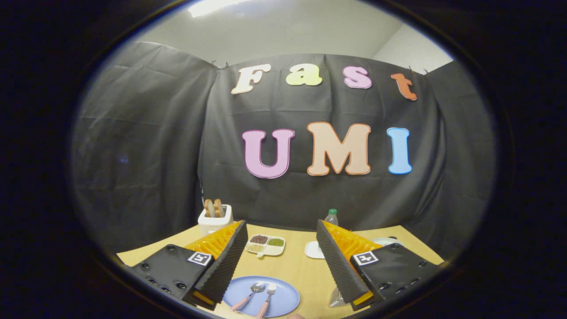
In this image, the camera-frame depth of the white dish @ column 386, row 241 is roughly 43.2 centimetres.
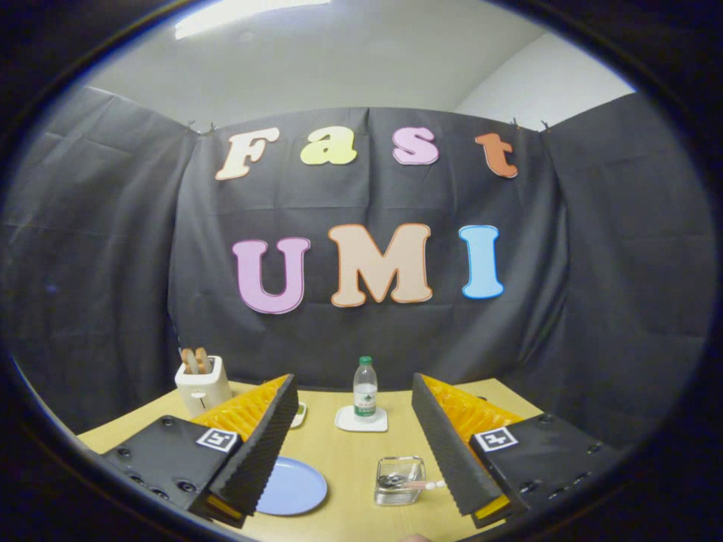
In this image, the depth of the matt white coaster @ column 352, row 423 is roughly 52.6 centimetres.
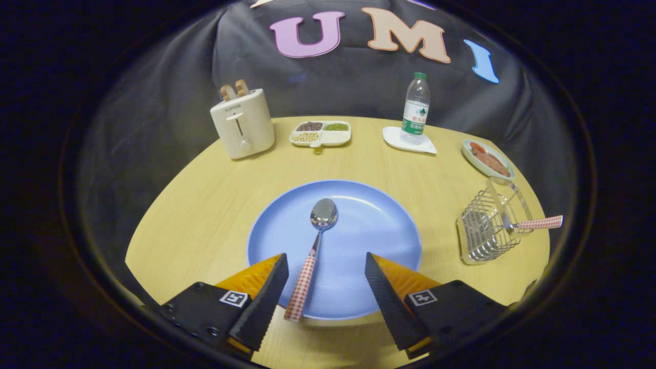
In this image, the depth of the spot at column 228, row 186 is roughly 31.0 centimetres.
